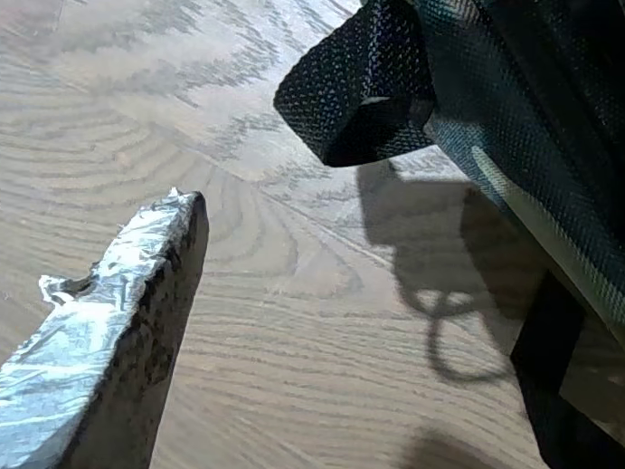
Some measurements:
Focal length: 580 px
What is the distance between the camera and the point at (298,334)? 30.5 centimeters
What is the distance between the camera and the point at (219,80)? 27.6 centimeters
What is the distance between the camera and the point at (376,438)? 31.0 centimeters
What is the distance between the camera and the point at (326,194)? 27.6 centimeters
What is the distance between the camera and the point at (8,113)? 31.7 centimeters
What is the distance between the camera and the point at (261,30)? 26.2 centimeters
